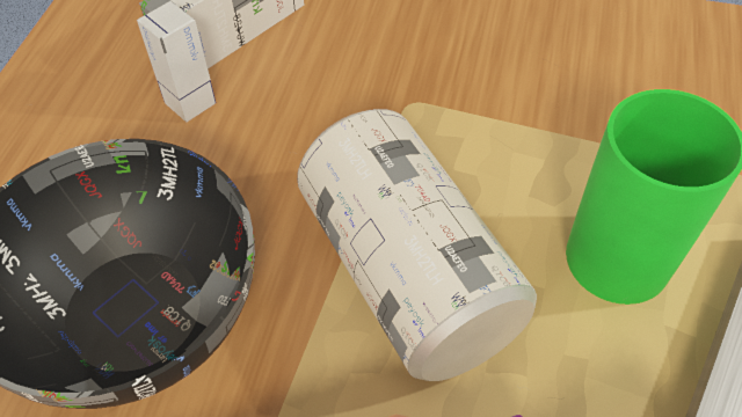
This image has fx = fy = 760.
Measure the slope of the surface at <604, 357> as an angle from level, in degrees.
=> 0°.
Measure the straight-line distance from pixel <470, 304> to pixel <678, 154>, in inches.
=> 5.2 inches.
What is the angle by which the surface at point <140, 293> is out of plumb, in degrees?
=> 90°.
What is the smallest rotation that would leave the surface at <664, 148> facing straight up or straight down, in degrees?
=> 89°.
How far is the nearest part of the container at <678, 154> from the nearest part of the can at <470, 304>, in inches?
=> 1.6 inches.
